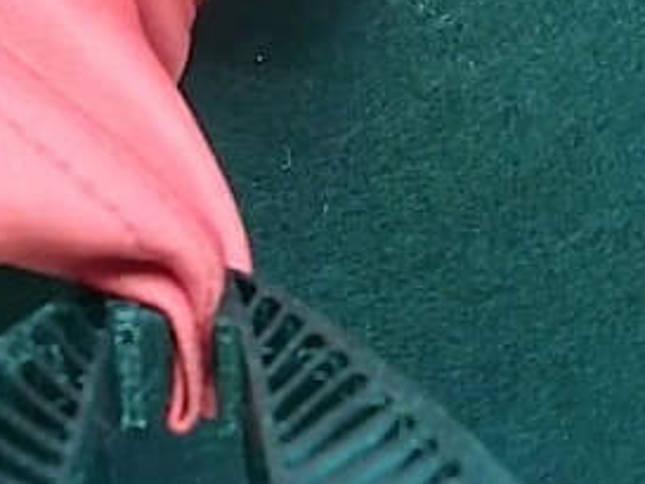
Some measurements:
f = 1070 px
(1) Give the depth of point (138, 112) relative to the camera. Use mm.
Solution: 129
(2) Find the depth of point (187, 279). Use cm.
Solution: 12.5
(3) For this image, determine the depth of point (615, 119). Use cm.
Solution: 24.4
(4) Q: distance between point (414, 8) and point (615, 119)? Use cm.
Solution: 5.4
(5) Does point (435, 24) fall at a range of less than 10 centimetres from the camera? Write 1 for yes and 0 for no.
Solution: 0
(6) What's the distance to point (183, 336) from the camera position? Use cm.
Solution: 12.4
